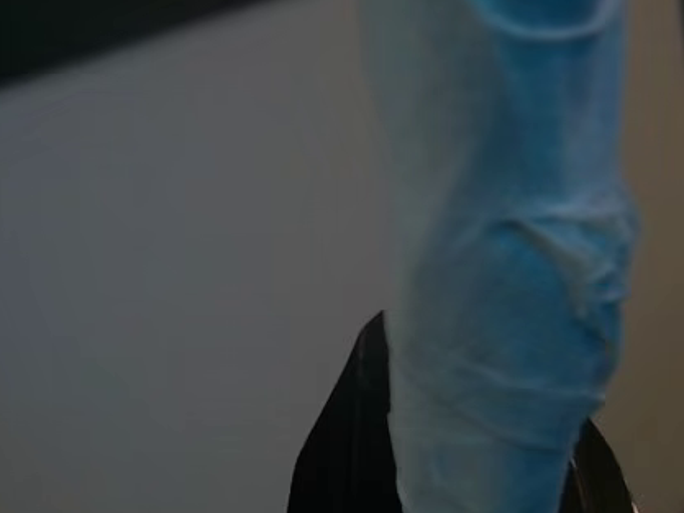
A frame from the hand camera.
Operator: From where this photo was taken, how far away is the surface at x=384, y=415?
A. 7.7 cm
B. 16.7 cm
Robot: A
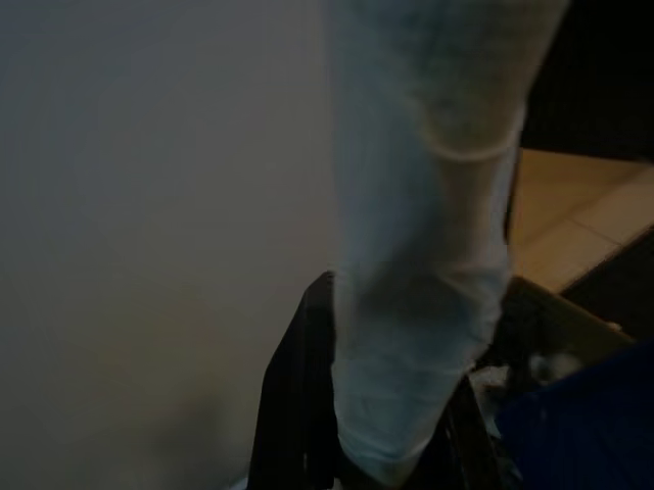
Operator: From where this photo was taken, how far away is the pale brush handle located at x=419, y=255?
A. 5.9 cm
B. 10.9 cm
C. 3.1 cm
D. 1.7 cm
Robot: A
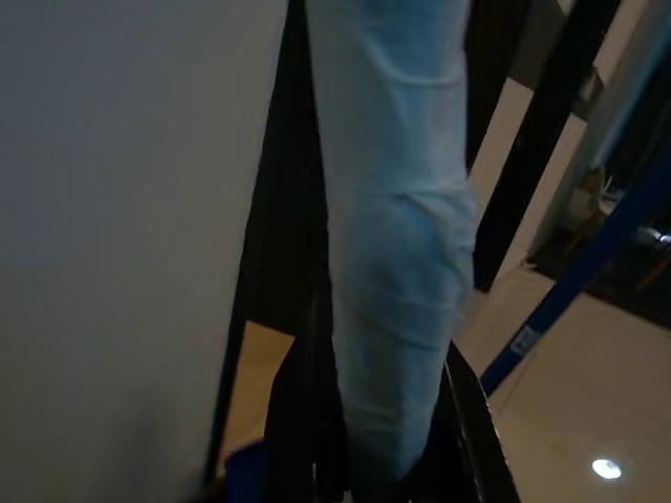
Operator: From where this photo was taken, how far away is the surface at x=218, y=406?
A. 61.8 cm
B. 89.3 cm
Robot: A
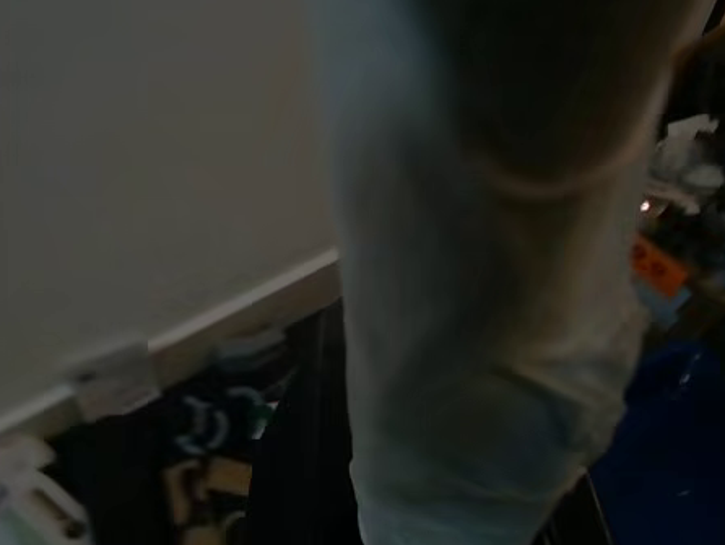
Operator: From where this photo was taken, how far away is the white grip located at x=486, y=275?
A. 2.3 cm
B. 3.4 cm
C. 5.0 cm
Robot: C
